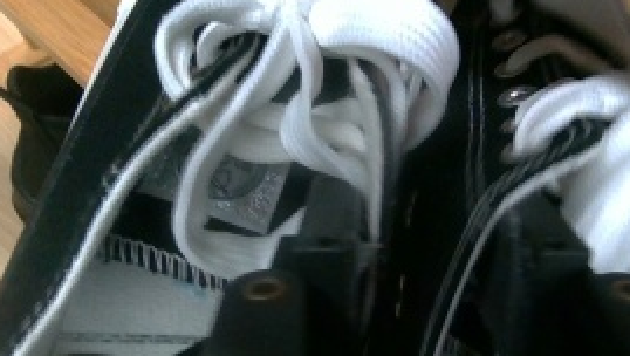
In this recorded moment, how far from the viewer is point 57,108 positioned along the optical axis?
0.24 m

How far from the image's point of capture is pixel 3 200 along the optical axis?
0.34 metres

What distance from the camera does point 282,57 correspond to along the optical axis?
0.10 meters

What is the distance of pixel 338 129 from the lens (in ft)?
0.35

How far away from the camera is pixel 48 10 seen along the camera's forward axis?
7.37 inches

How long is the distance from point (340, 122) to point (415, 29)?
24mm

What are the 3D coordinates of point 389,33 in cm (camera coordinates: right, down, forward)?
(1.5, -2.9, 10.1)

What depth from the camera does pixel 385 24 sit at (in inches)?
4.00

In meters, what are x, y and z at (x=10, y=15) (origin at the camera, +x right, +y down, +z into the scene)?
(-0.104, -0.056, 0.187)

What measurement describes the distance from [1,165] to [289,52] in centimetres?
32.3

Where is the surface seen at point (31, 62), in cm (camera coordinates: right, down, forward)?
(-19.7, -8.1, 37.8)

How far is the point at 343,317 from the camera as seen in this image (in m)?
0.08

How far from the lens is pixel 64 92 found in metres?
0.24

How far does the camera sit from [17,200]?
30.2 centimetres
